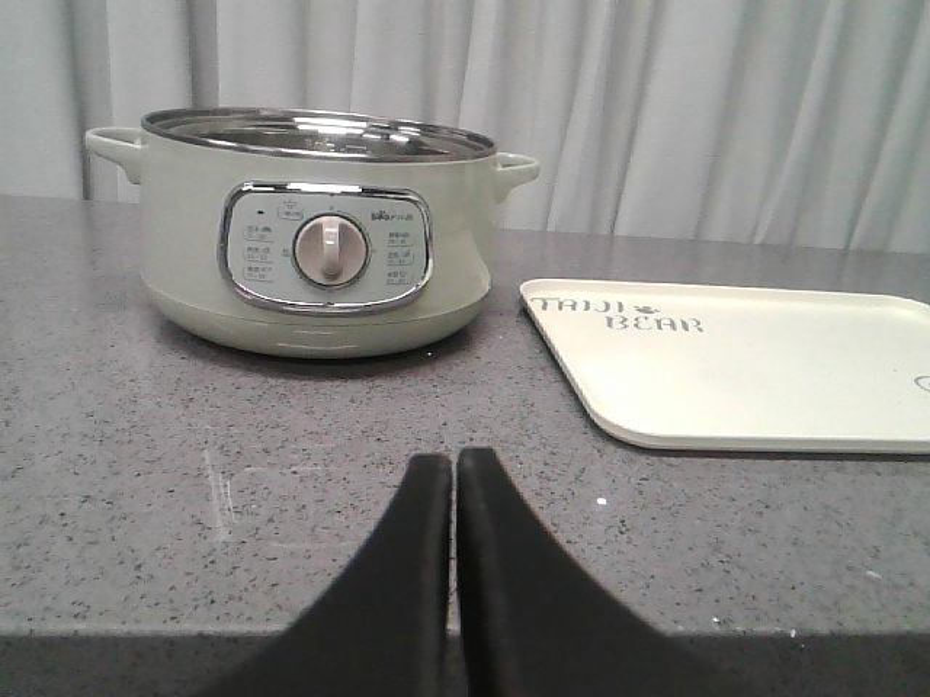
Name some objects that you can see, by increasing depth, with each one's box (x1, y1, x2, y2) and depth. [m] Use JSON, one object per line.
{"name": "cream electric cooking pot", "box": [86, 109, 539, 357], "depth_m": 0.392}
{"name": "cream cutting board", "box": [520, 279, 930, 453], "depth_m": 0.486}

